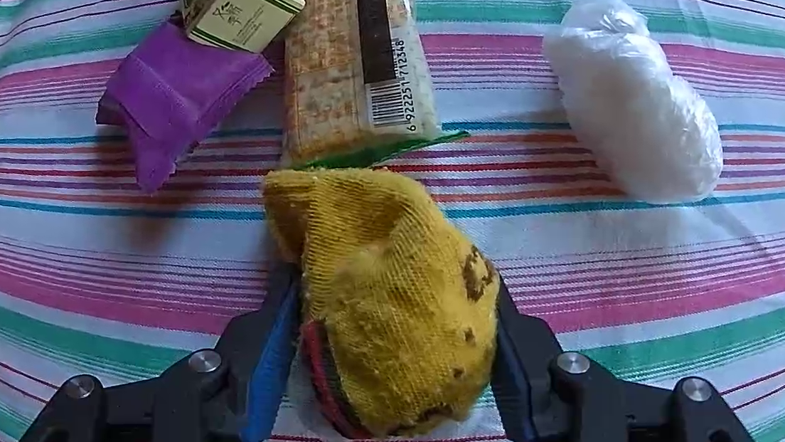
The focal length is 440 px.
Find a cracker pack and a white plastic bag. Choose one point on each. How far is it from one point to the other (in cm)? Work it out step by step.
Cracker pack: pixel (358, 43), depth ≈ 13.4 cm
White plastic bag: pixel (636, 100), depth ≈ 11.1 cm
Gap in the image plane ≈ 8.3 cm
Depth gap = 13.4 − 11.1 = 2.3 cm
Straight-line distance = √(gap in the image plane² + depth gap²) = √(8.3² + 2.3²) = 8.6 cm
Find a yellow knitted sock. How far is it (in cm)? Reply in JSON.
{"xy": [390, 306], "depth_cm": 8.2}
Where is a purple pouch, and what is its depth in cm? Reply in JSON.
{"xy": [177, 100], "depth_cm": 12.3}
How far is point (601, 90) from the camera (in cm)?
11.7
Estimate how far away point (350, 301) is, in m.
0.085
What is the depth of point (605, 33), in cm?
11.7
